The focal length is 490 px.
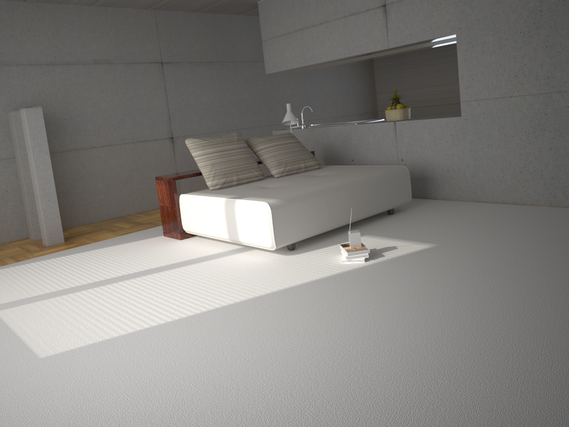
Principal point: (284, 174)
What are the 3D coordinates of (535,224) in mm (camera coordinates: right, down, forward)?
(2337, 467, 4576)

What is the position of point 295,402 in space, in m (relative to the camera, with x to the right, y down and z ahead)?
(0.05, 1.01, 2.18)

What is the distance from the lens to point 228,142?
5.79 metres

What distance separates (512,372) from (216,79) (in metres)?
7.26

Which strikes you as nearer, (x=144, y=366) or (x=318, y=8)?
(x=144, y=366)

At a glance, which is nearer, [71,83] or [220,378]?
[220,378]

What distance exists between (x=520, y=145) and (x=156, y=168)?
5302mm

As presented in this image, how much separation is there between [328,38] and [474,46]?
88.4 inches

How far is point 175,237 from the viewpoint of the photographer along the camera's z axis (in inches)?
220

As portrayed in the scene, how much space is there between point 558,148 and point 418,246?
2.02 meters

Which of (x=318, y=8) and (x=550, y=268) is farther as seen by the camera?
(x=318, y=8)

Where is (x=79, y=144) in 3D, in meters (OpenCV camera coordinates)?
(-2.96, -0.42, 7.11)

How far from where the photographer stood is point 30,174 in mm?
6352

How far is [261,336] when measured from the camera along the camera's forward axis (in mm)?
2871

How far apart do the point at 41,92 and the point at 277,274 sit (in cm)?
472

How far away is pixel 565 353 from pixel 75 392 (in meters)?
2.41

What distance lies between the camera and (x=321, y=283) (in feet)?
12.0

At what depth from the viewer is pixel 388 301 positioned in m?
3.17

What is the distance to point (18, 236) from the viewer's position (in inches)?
260

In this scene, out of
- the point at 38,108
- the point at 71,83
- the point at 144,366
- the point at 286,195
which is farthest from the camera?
the point at 71,83

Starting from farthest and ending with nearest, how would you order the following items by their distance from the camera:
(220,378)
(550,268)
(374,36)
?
1. (374,36)
2. (550,268)
3. (220,378)

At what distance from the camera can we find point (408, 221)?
5.24 metres

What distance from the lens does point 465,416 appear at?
1960 millimetres
